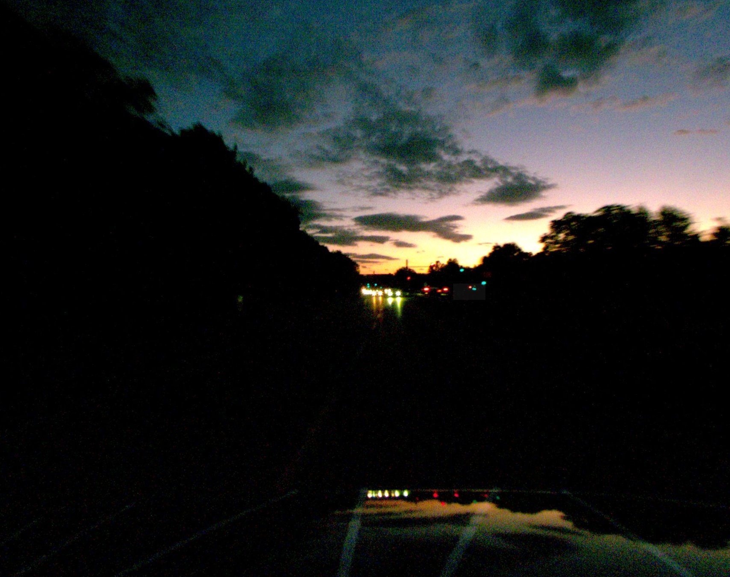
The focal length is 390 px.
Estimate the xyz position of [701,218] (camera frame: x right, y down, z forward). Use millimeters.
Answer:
(38580, -7681, 45094)

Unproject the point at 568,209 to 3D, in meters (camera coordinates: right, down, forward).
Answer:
(31.10, -11.73, 60.35)

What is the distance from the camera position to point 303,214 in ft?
208

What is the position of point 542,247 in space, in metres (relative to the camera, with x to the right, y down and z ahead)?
(26.93, -5.88, 59.82)

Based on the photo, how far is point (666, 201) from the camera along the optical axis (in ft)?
161

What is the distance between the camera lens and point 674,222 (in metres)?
47.4

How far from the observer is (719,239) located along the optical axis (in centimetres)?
4231

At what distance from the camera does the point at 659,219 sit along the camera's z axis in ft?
164

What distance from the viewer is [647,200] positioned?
53.2 meters

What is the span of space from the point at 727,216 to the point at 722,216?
65 cm

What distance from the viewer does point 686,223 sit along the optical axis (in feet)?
153

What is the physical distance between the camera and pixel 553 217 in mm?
60131

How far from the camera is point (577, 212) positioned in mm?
57614
